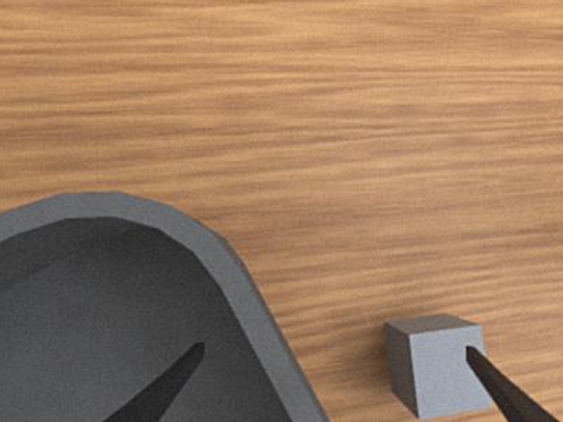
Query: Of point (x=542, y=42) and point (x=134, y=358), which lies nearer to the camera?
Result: Point (x=134, y=358) is closest.
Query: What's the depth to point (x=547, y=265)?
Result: About 19.8 centimetres.
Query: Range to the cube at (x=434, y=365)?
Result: It's about 15.9 centimetres away.
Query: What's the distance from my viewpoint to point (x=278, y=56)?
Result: Point (x=278, y=56) sits about 19.7 centimetres away.
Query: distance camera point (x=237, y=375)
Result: It's roughly 18.0 centimetres from the lens.
